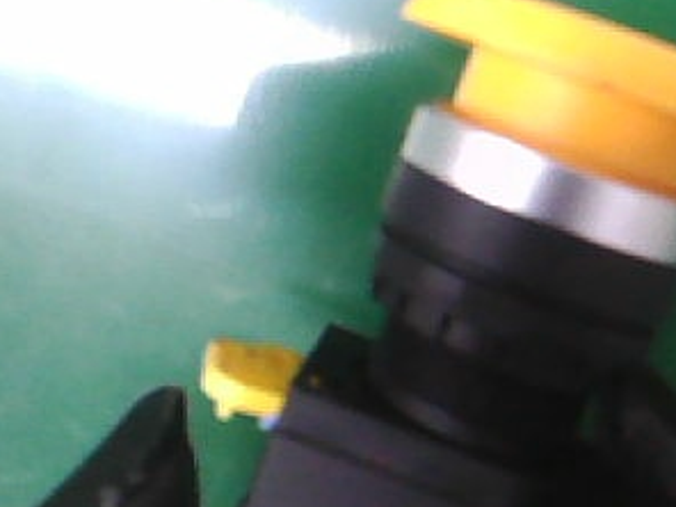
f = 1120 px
pixel (26, 469) distance to camera	6.0 inches.
z offset pixel (661, 26) from pixel (437, 204)	1.5 inches.
farthest of pixel (629, 113) and pixel (220, 186)	Pixel (220, 186).
pixel (307, 320) distance from pixel (457, 44)	1.6 inches.
pixel (307, 320) distance from lens	5.8 inches.
distance camera to pixel (457, 44)	5.6 inches.
